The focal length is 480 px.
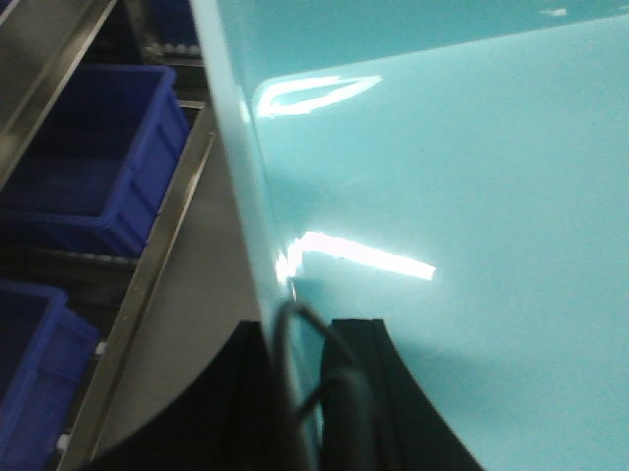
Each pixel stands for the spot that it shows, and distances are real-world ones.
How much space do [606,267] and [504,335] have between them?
0.159 feet

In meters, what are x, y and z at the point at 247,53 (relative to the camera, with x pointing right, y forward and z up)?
(-0.022, 0.196, 0.064)

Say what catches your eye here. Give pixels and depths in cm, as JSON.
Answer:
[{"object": "pale blue bin", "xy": [443, 177], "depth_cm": 19.8}]

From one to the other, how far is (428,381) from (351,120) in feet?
0.359

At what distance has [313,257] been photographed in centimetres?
18.9

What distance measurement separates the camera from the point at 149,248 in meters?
0.908

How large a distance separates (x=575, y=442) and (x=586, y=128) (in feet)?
0.403

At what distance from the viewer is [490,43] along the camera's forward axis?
215mm

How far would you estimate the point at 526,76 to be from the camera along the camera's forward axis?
8.27 inches

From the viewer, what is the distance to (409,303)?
0.589 feet

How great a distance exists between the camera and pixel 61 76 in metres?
0.594

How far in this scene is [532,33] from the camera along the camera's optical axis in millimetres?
215

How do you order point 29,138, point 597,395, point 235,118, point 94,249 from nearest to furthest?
point 235,118 → point 597,395 → point 29,138 → point 94,249

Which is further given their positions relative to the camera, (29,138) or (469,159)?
(29,138)

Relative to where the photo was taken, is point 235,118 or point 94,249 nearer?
point 235,118

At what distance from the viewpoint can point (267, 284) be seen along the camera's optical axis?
0.103 metres

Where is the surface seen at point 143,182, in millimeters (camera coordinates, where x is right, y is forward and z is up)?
(-287, 881, 57)

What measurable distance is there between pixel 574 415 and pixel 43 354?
2.467 feet
